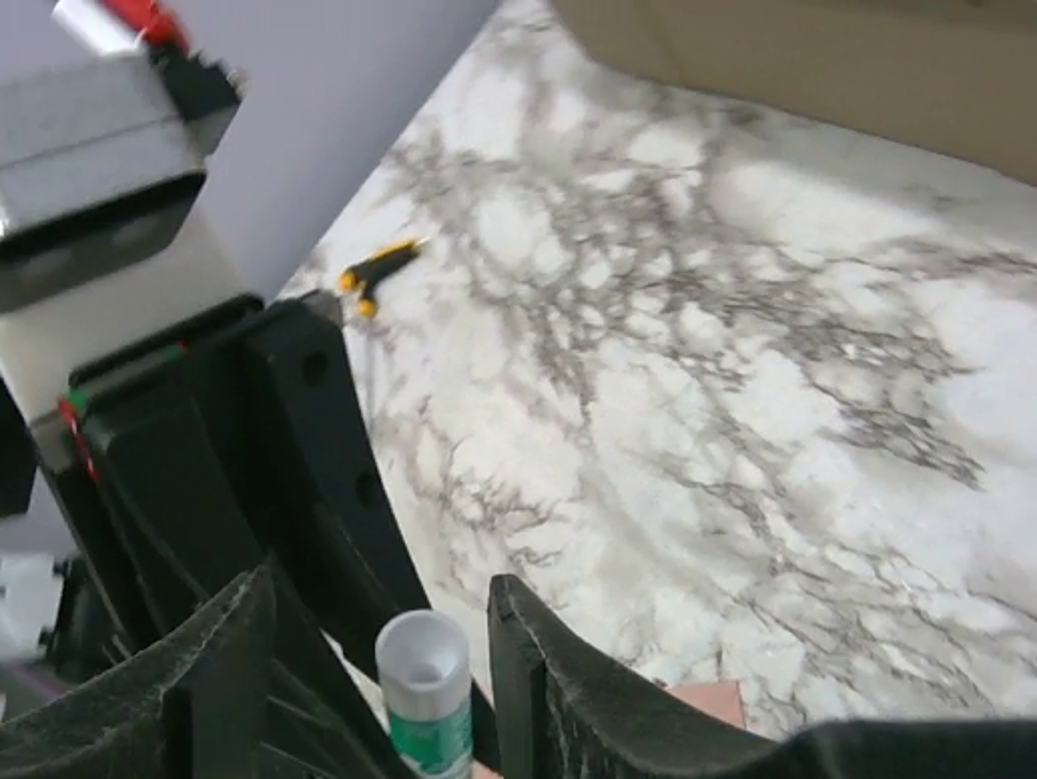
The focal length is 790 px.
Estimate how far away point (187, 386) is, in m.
0.168
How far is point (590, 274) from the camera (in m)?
0.520
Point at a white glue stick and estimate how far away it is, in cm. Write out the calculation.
Location: (422, 647)
Edge pixels: (389, 726), (471, 719)
Size in the image = sqrt((471 - 389)^2 + (726 - 719)^2) = 82 px
Physical size: about 1.8 cm
Depth = focal length * physical size / size in the image = 790 * 1.8 / 82 = 17.3 cm
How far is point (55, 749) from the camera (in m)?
0.070
